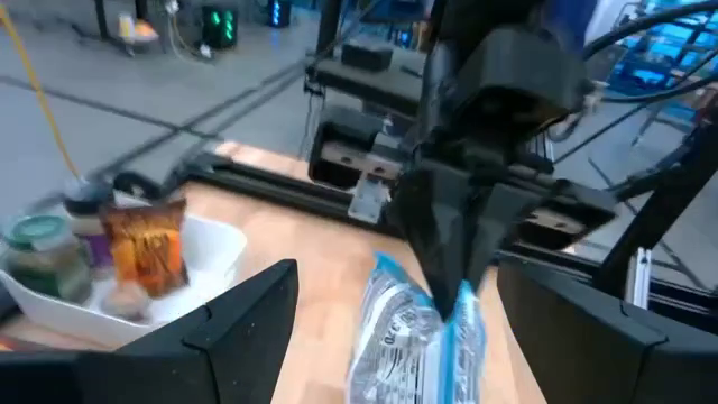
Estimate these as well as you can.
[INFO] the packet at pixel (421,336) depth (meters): 0.16
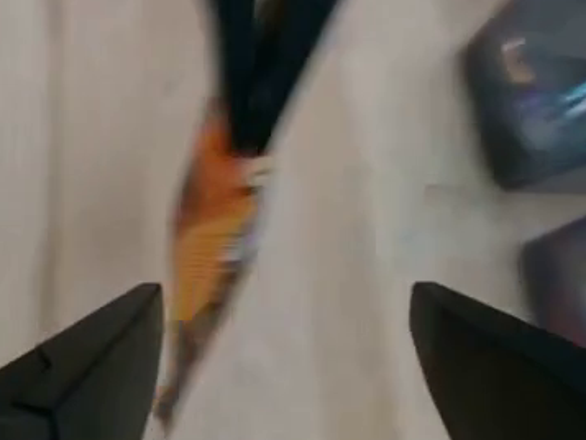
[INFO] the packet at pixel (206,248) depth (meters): 0.13
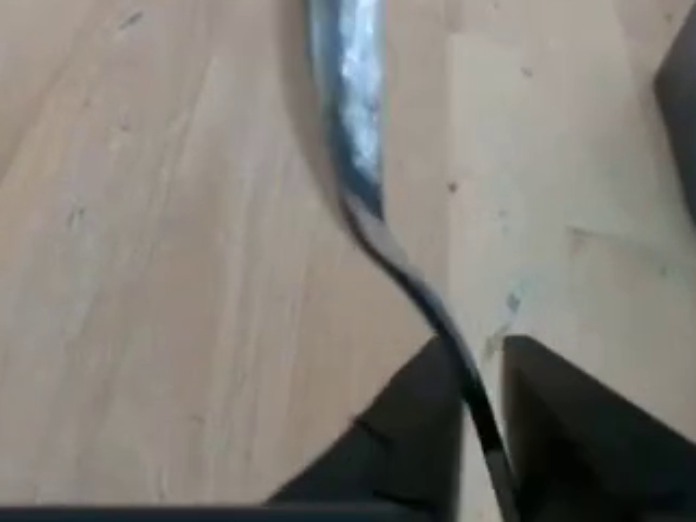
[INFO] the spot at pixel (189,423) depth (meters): 0.19
